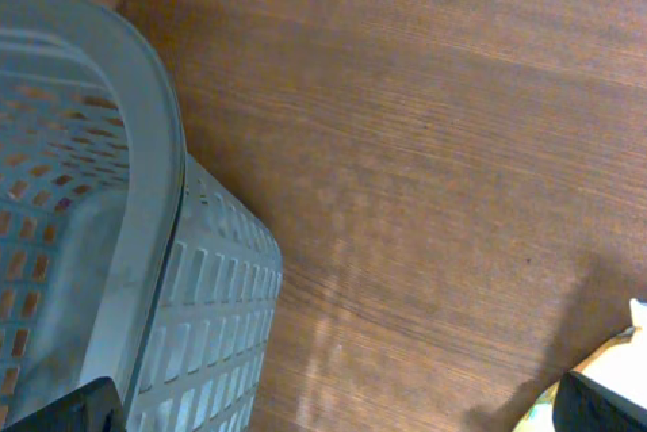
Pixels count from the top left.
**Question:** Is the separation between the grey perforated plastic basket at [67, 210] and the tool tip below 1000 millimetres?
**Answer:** Yes

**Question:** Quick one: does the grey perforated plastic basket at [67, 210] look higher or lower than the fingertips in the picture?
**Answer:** Higher

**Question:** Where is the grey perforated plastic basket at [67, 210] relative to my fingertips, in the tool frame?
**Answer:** 275 millimetres to the left, 89 millimetres down, 335 millimetres forward

